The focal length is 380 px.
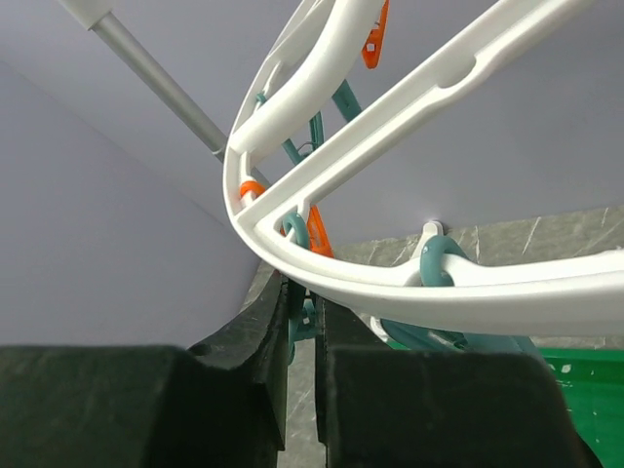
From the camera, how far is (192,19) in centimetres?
48.4

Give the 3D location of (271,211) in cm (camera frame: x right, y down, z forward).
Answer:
(-1.7, -0.7, 13.9)

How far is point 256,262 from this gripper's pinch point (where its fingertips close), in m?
0.85

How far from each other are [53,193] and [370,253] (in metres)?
0.58

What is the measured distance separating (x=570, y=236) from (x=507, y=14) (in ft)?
1.67

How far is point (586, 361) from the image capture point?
1.236ft

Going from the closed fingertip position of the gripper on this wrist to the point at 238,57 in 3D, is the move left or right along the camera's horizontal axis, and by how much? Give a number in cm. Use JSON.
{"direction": "left", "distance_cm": 10.3}

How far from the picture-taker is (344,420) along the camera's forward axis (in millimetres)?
30

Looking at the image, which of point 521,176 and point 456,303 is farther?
point 521,176

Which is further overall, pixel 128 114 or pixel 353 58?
pixel 128 114

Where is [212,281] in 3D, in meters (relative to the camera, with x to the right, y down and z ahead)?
(-0.246, 0.113, 0.878)

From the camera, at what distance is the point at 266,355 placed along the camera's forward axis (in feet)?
0.24

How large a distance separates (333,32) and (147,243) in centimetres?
72.2

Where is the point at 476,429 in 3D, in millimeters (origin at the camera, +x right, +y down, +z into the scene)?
(12, 16, 30)

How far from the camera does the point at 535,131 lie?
17.98 inches

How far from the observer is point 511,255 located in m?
0.55

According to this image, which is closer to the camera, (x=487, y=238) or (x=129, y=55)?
(x=129, y=55)

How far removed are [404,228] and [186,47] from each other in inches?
17.71

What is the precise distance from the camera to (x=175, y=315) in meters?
0.80

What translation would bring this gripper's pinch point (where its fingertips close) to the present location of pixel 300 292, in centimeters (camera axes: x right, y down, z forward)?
(-0.1, 0.1, -2.3)

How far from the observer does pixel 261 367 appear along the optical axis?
0.06 meters

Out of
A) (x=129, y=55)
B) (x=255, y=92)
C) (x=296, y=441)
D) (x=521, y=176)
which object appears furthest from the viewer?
(x=521, y=176)

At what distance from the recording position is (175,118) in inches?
25.70

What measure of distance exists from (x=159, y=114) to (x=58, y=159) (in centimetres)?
21.2

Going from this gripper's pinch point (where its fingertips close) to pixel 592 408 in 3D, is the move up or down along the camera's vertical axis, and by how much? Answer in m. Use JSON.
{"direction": "down", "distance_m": 0.163}

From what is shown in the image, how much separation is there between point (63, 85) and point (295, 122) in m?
0.69

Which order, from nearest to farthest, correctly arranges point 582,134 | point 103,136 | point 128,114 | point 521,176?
1. point 582,134
2. point 521,176
3. point 128,114
4. point 103,136
